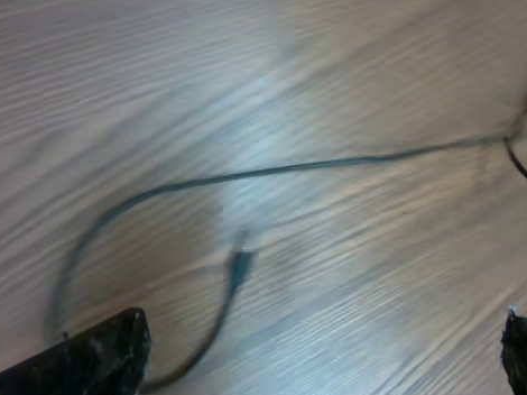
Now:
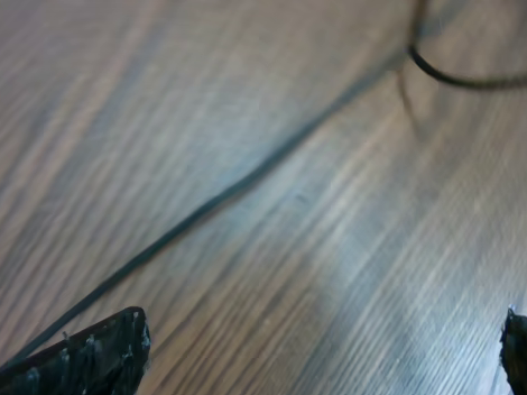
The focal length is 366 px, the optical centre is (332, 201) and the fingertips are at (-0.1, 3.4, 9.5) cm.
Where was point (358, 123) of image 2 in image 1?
[451, 164]
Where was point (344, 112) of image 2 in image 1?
[449, 152]
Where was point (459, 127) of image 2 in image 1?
[500, 199]
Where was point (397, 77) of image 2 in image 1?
[485, 152]
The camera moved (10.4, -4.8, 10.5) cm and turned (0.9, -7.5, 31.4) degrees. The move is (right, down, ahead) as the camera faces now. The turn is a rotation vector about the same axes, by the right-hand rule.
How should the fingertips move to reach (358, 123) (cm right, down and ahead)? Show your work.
Same point in image 1: (451, 164)
Lens distortion: small
Corrected for the turn = (451, 164) rotated by (-0.9, 7.5, -31.4) degrees = (466, 96)
Shift in x = 466 − 358 = 108 px
Pixels from centre = 466 − 332 = 134 px
Depth = (focal length × move right − pixels from centre × move ahead) / shift = (366 × 10.4 − 134 × 10.5) / 108 = (3806.4 − 1407) / 108 = 2399.4 / 108 = 22.2 cm
Right of the camera = (x − centre x) × depth / focal length = (358 − 332) × 22.2 / 366 = 1.6 cm
Down from the camera = (y − centre y) × depth / focal length = (123 − 201) × 22.2 / 366 = -4.7 cm
Offset = (right, down, depth) − fingertips = (1.6, -4.7, 22.2) − (-0.1, 3.4, 9.5) = (1.7, -8.1, 12.7) cm
Between the fingers? no
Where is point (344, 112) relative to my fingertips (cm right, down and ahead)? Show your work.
Same point in image 1: (449, 152)
Lens distortion: small
Corrected for the turn = (449, 152) rotated by (-0.9, 7.5, -31.4) degrees = (457, 86)
Shift in x = 457 − 344 = 113 px
Pixels from centre = 457 − 332 = 125 px
Depth = (focal length × move right − pixels from centre × move ahead) / shift = (366 × 10.4 − 125 × 10.5) / 113 = (3806.4 − 1312.5) / 113 = 2493.9 / 113 = 22.1 cm
Right of the camera = (x − centre x) × depth / focal length = (344 − 332) × 22.1 / 366 = 0.7 cm
Down from the camera = (y − centre y) × depth / focal length = (112 − 201) × 22.1 / 366 = -5.4 cm
Offset = (right, down, depth) − fingertips = (0.7, -5.4, 22.1) − (-0.1, 3.4, 9.5) = (0.8, -8.8, 12.6) cm
Between the fingers? no
